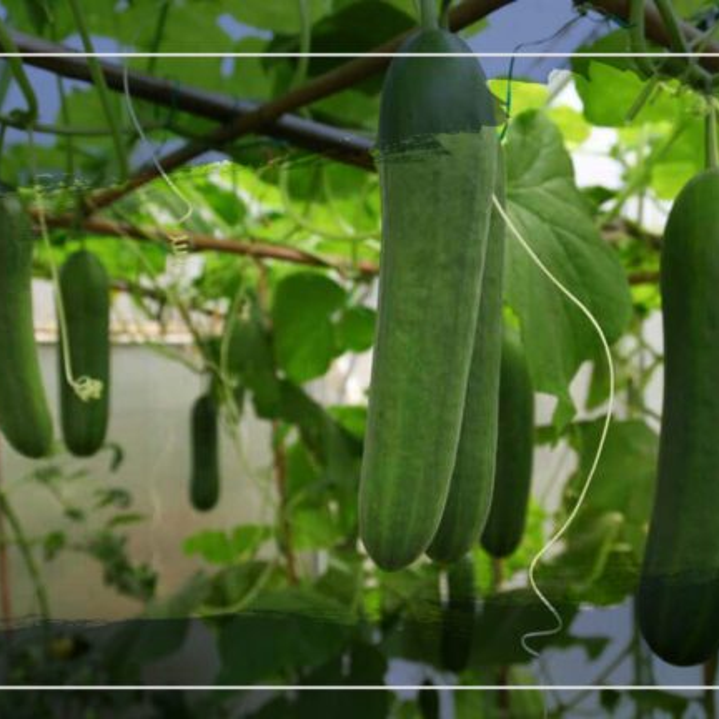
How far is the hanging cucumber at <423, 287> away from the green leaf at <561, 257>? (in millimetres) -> Roughly 139 millimetres.
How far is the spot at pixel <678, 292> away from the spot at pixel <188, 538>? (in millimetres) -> Roughly 271 millimetres.
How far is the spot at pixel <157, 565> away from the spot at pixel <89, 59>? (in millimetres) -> Roughly 228 millimetres.
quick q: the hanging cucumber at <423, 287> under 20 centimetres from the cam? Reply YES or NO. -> NO.
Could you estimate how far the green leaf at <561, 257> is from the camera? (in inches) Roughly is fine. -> Estimated at 23 inches.
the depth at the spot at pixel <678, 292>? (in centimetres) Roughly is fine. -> About 51 centimetres.
